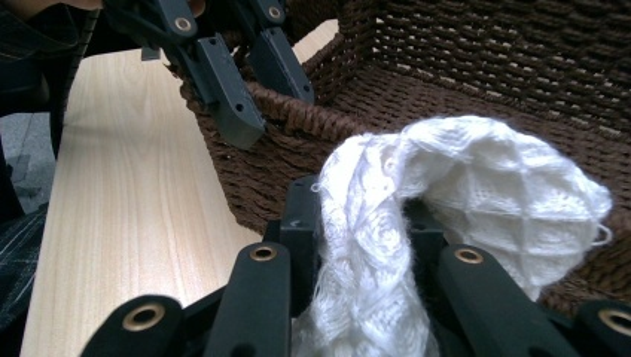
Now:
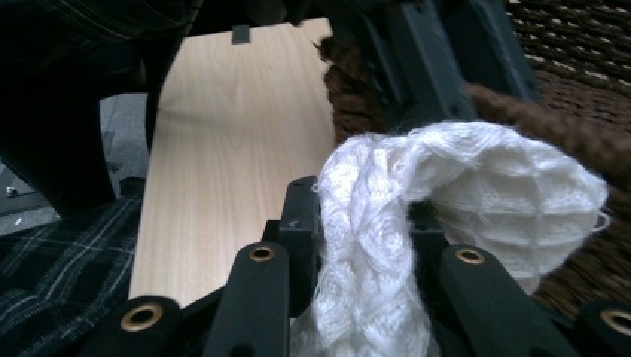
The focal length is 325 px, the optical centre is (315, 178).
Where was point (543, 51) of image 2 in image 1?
[408, 61]
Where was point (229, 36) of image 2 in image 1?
[139, 53]
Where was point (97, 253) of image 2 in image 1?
[1, 267]
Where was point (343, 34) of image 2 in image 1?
[172, 58]
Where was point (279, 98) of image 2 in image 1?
[185, 109]
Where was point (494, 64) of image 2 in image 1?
[282, 76]
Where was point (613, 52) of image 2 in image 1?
[454, 62]
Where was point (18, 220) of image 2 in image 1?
out of view
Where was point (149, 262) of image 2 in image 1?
[53, 263]
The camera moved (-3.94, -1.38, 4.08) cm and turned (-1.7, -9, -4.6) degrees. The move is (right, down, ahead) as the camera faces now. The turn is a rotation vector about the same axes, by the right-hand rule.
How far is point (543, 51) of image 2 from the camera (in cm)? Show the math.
In image 1: (408, 61)
Lens distortion: small
Corrected for the turn = (408, 61) rotated by (1.7, 9, 4.6) degrees = (478, 53)
Shift in x = 478 - 543 = -65 px
Pixels from centre = 478 - 315 = 163 px
Depth = (focal length · move right - pixels from centre · move ahead) / shift = (325 · (-3.94) - 163 · 4.08) / (-65) = (-1280.5 - 665.04) / (-65) = -1945.54 / (-65) = 29.9 cm
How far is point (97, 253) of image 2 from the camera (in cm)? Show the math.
In image 1: (1, 267)
Lens distortion: small
Corrected for the turn = (1, 267) rotated by (1.7, 9, 4.6) degrees = (84, 226)
Shift in y = 226 - 253 = -27 px
Pixels from centre = 226 - 178 = 48 px
Depth = (focal length · move down - pixels from centre · move ahead) / shift = (325 · (-1.38) - 48 · 4.08) / (-27) = (-448.5 - 195.84) / (-27) = -644.34 / (-27) = 23.9 cm
